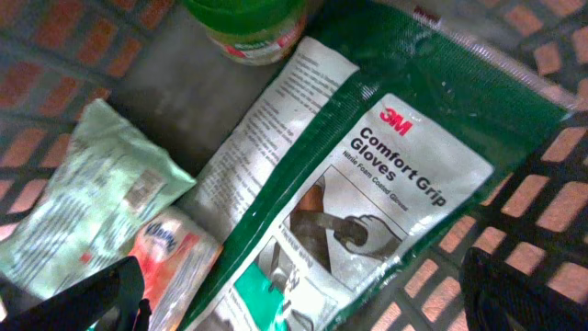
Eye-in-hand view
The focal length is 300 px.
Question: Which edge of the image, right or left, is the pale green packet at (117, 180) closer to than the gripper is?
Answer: left

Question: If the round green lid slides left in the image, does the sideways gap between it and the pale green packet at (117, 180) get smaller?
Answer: yes

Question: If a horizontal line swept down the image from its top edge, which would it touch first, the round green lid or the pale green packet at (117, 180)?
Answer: the round green lid

